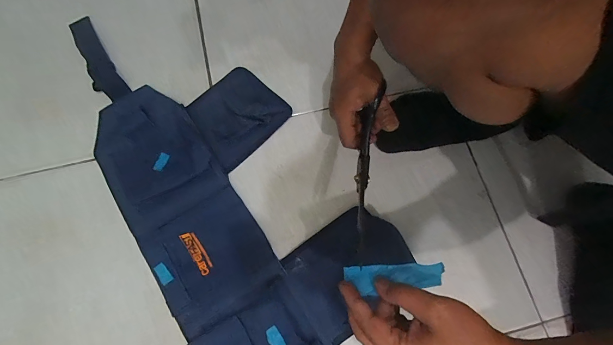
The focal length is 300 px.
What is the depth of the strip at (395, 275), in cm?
30.9
